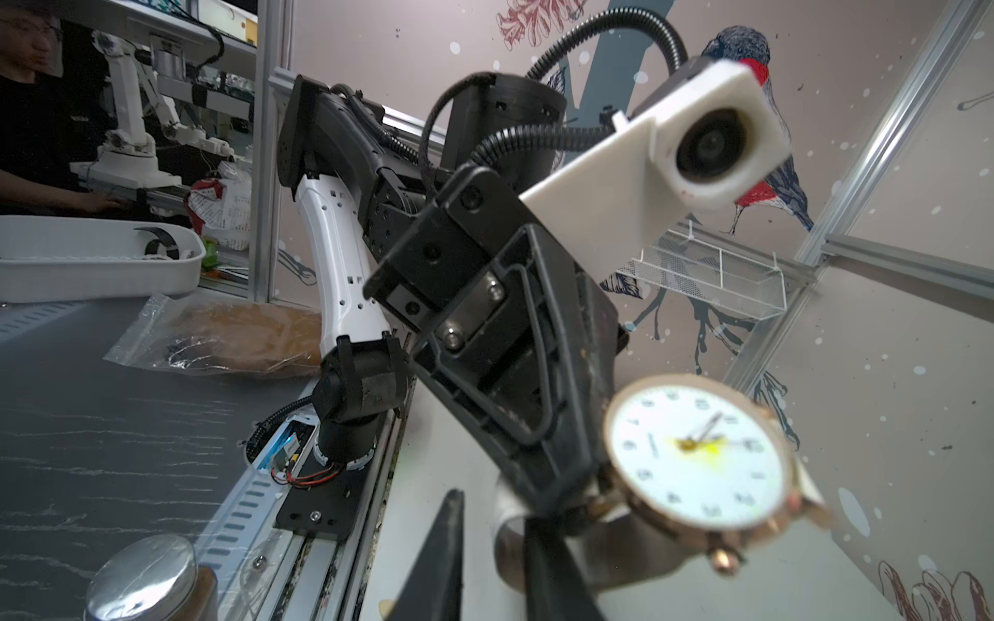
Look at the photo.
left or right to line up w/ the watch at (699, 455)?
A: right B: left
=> A
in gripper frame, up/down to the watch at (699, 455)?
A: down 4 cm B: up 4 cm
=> B
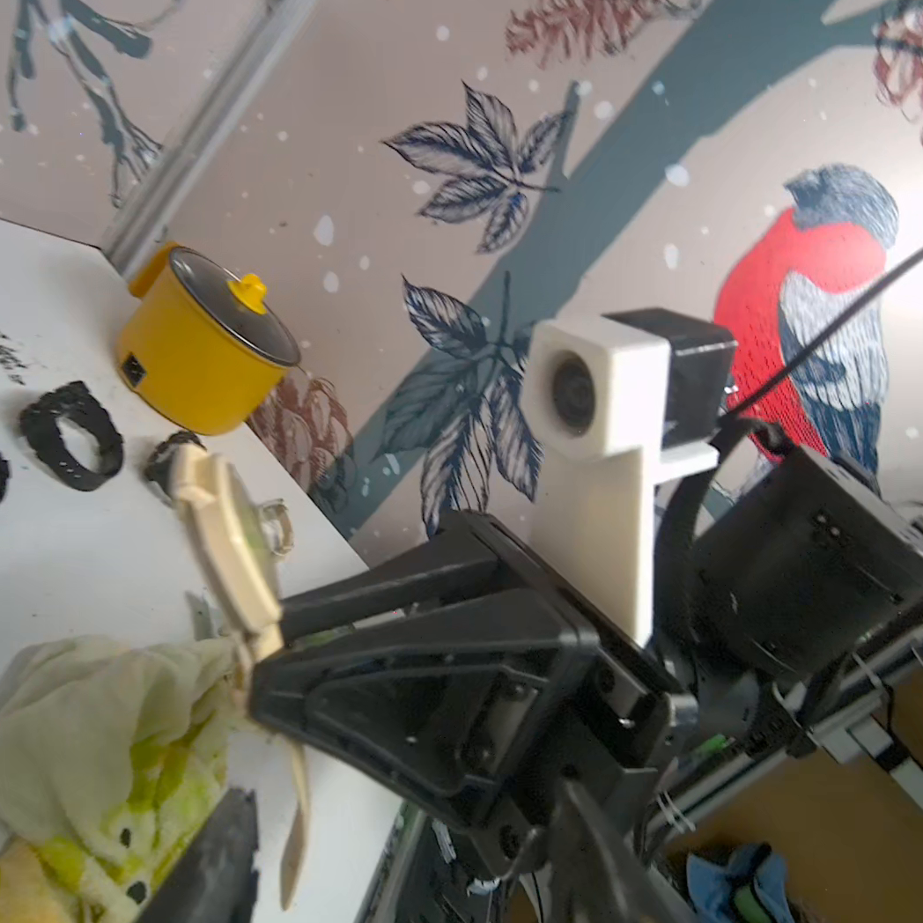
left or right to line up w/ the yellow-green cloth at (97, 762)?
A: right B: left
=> B
